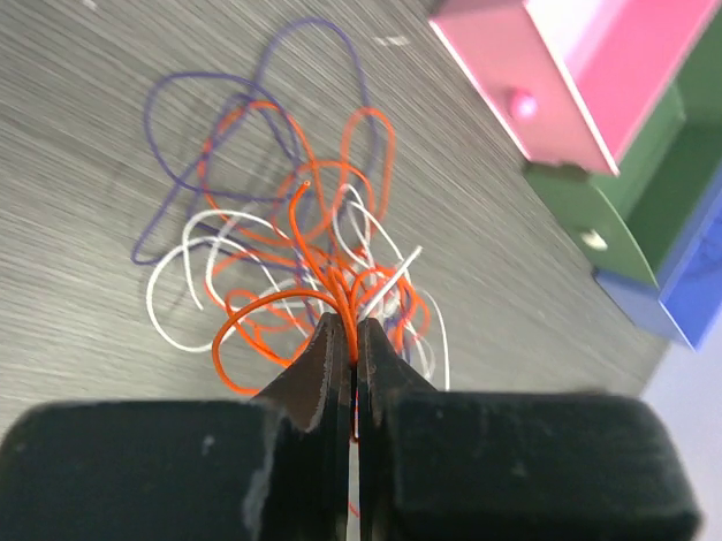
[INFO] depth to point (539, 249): 42.0 centimeters
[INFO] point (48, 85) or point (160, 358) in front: point (48, 85)
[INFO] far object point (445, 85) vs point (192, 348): point (445, 85)
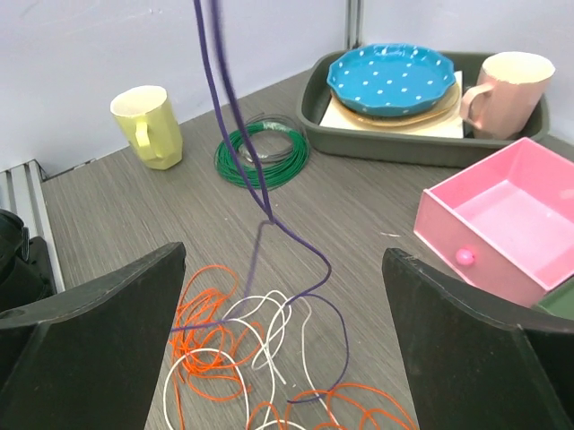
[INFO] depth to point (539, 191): 44.0 centimeters
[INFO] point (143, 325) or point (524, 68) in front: point (143, 325)
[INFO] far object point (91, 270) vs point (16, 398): point (91, 270)
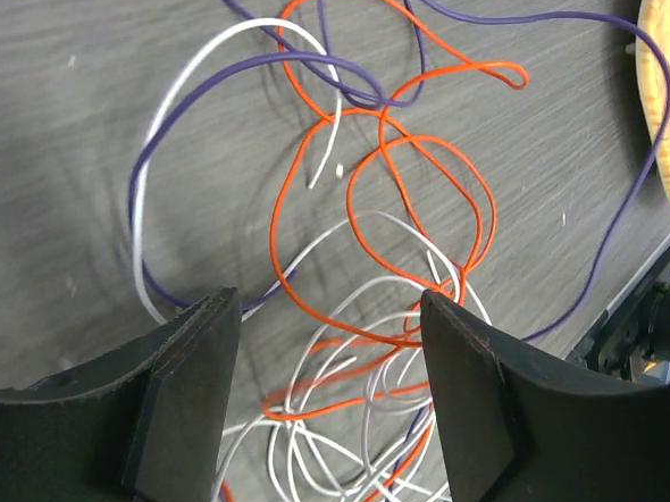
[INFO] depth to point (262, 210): 16.0 centimeters
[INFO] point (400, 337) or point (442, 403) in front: point (442, 403)
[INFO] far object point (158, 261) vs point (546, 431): point (158, 261)
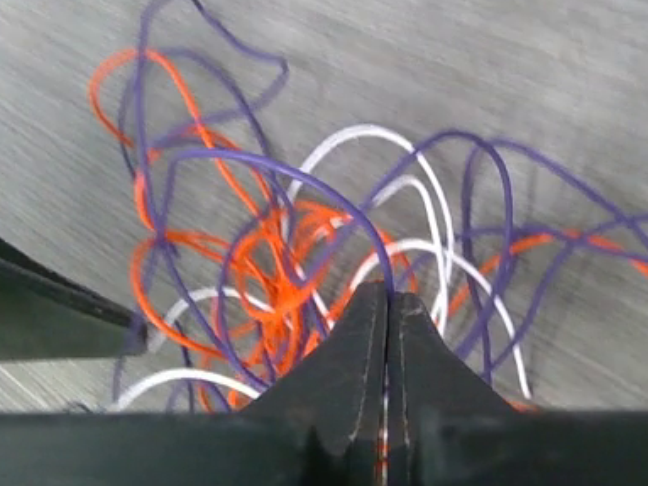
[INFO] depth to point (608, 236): 17.2 centimeters
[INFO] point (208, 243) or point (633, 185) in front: point (633, 185)
